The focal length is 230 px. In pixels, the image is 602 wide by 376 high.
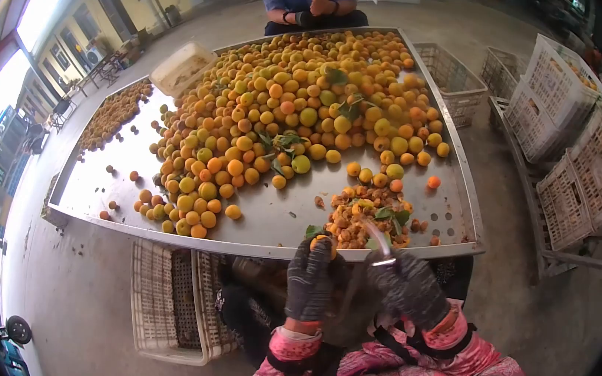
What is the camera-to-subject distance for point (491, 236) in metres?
0.656

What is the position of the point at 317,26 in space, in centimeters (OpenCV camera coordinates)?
(7.5, -73.4, 84.4)

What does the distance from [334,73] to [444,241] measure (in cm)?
52.2

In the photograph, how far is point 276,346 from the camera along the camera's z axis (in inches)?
10.64

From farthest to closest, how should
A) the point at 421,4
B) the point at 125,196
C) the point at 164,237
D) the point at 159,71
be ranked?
the point at 421,4 > the point at 159,71 > the point at 125,196 > the point at 164,237

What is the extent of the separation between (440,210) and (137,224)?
0.891 metres

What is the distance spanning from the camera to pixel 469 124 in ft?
3.073

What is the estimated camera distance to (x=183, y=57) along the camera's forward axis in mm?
955

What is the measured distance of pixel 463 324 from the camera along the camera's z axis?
206 millimetres

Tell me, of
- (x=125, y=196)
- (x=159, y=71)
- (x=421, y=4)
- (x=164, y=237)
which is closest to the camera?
(x=164, y=237)

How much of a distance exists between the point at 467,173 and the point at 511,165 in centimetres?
62.4

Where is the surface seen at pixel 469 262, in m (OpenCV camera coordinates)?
(0.386, 0.173, 0.396)

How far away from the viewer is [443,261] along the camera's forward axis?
1.319ft

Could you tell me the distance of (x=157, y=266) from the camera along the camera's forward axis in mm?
810

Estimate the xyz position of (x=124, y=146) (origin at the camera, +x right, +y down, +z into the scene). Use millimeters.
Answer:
(-886, -202, 874)

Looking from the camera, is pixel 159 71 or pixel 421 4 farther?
pixel 421 4

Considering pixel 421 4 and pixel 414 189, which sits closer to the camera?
pixel 414 189

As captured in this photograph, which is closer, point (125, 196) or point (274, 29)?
point (125, 196)

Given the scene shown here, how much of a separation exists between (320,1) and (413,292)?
3.238 ft

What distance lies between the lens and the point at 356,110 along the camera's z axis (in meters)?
0.545

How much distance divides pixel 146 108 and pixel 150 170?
496mm

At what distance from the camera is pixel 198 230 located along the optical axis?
0.528 m

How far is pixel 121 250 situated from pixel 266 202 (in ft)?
3.805
